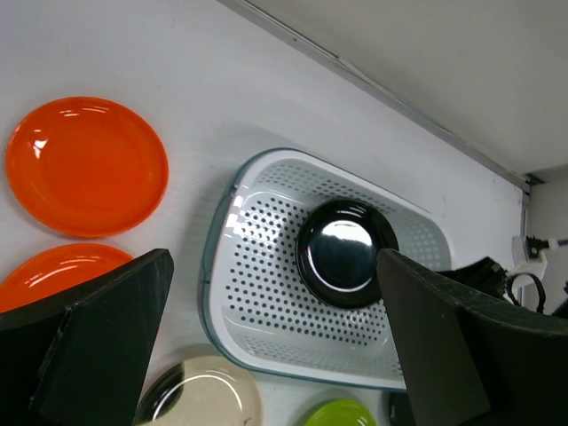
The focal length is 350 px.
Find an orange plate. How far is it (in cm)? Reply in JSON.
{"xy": [87, 161], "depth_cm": 37.3}
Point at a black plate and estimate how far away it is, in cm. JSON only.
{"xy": [342, 235], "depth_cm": 48.4}
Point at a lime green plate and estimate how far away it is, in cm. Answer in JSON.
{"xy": [342, 412], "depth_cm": 48.1}
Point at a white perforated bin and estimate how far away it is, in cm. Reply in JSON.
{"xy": [263, 319], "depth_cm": 44.7}
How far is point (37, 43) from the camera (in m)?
0.367
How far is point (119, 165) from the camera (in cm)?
38.8
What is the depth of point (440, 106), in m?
0.628
